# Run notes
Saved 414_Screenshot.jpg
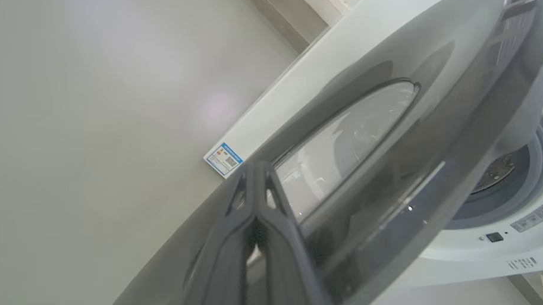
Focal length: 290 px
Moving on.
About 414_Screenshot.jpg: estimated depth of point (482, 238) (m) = 0.57
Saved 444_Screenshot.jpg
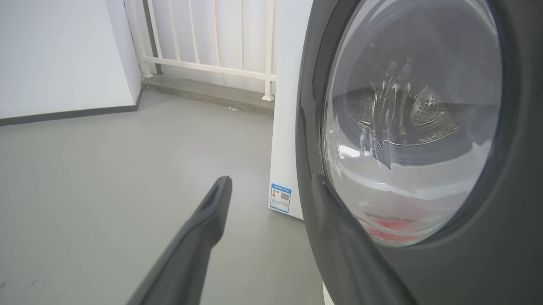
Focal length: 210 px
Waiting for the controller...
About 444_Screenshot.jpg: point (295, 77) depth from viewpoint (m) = 0.45
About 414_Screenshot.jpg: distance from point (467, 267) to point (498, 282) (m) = 1.35
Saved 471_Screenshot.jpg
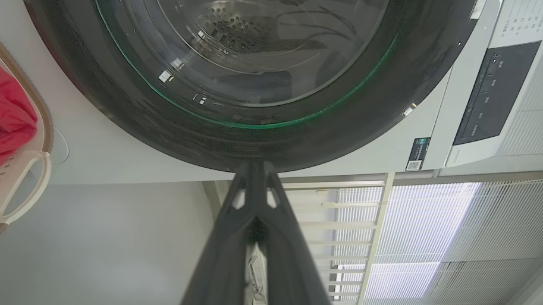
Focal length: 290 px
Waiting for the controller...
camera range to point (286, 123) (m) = 0.43
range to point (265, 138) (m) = 0.44
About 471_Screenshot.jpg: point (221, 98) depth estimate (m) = 0.43
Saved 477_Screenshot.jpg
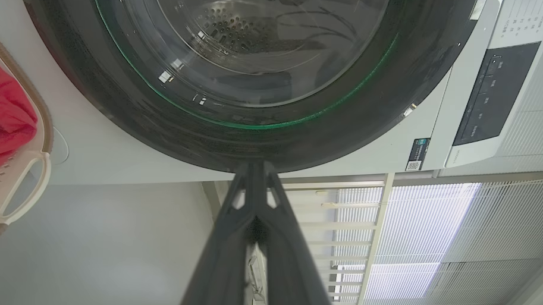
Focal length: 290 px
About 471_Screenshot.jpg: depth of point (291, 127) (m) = 0.43
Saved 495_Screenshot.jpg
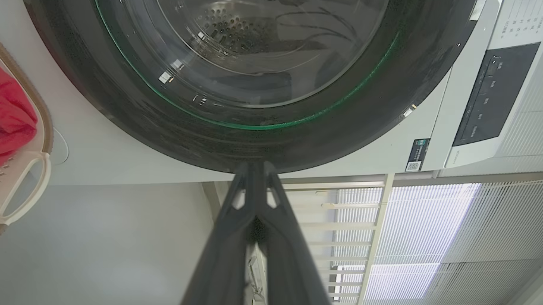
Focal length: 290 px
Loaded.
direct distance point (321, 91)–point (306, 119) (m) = 0.05
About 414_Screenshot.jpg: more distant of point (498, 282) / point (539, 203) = point (498, 282)
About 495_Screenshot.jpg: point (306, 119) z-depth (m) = 0.43
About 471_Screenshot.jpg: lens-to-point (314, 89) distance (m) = 0.41
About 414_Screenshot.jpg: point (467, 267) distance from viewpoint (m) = 0.62
